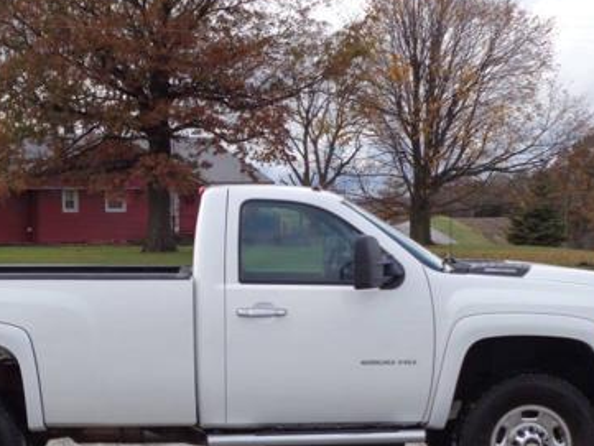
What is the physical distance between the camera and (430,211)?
3905 centimetres

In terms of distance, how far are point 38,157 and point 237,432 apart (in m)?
27.8

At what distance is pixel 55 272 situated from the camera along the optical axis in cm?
694

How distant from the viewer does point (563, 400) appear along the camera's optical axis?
6.50 meters

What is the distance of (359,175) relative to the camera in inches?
1527

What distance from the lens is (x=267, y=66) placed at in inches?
1274

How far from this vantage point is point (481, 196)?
4030cm

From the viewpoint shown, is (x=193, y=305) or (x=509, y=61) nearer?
(x=193, y=305)

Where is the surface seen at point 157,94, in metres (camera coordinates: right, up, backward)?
(-4.24, 3.88, -32.62)

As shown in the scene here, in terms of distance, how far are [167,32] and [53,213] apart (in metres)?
18.3

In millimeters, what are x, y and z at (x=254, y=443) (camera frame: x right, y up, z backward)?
(-249, -1295, -6249)

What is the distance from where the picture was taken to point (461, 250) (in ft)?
121

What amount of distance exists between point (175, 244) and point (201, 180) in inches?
185

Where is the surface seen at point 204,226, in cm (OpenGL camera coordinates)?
(-56, -2, -654)

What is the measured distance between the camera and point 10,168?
105ft

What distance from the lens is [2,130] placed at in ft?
102

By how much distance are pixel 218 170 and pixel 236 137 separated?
19106mm

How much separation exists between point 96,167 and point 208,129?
150 inches

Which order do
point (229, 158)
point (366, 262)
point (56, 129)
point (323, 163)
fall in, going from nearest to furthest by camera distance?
point (366, 262)
point (56, 129)
point (323, 163)
point (229, 158)

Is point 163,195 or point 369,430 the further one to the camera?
point 163,195

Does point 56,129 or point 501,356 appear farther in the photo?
point 56,129

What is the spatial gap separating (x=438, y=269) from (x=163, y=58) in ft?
83.5

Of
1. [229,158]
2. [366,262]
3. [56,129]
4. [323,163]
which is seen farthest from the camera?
[229,158]
